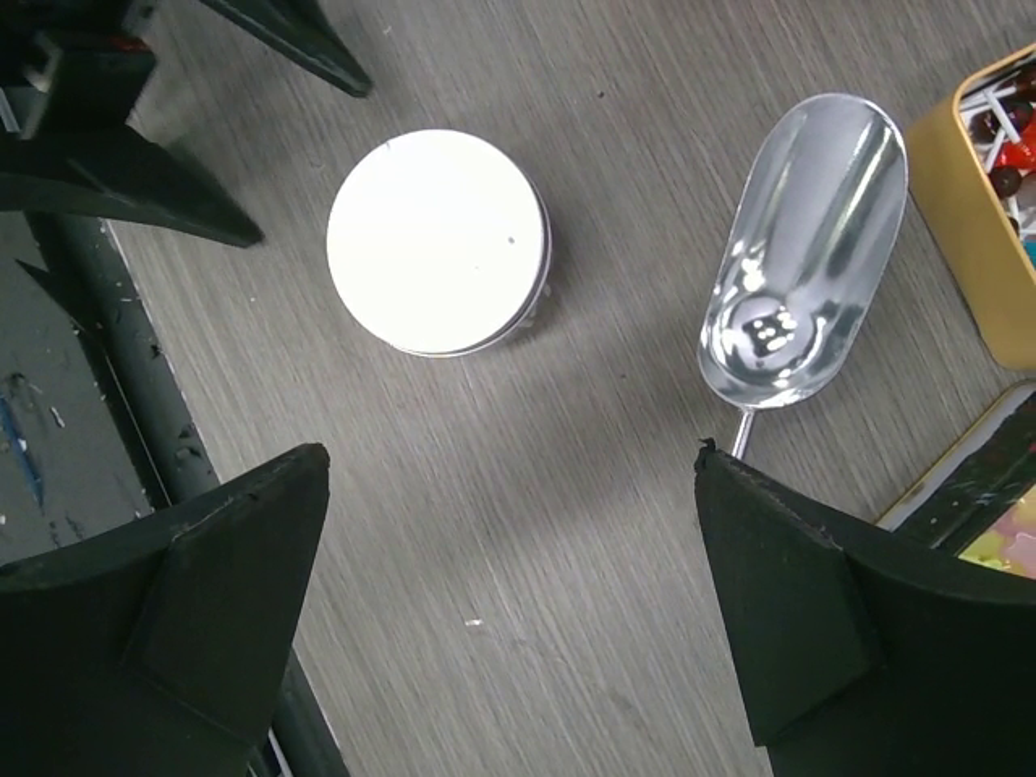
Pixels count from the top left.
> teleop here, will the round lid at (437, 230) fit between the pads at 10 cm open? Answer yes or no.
yes
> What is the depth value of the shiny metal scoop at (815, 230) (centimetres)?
22.4 cm.
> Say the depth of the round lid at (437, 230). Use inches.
9.0 in or so.
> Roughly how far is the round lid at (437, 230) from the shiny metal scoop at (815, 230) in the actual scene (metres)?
roughly 0.135 m
